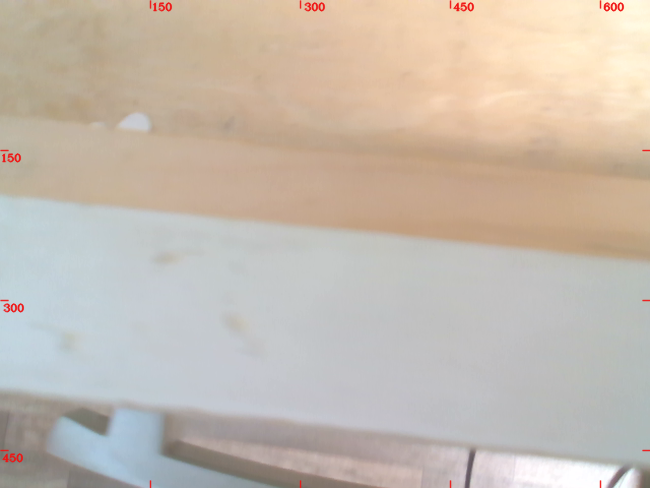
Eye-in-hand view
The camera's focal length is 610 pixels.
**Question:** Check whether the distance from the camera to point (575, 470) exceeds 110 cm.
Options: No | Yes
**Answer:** No

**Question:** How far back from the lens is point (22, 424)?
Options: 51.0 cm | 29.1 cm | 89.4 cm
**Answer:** 89.4 cm

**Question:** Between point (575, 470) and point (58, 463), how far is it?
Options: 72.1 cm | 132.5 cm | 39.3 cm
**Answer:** 72.1 cm

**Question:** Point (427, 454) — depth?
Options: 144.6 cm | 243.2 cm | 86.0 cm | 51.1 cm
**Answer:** 86.0 cm

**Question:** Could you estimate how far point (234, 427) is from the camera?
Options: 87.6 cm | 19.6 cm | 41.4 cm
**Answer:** 87.6 cm

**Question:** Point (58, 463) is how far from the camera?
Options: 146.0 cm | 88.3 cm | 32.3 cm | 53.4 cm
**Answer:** 88.3 cm

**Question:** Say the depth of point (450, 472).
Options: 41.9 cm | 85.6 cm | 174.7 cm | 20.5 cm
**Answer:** 85.6 cm

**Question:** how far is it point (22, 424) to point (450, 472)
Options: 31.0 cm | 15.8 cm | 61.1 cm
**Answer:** 61.1 cm

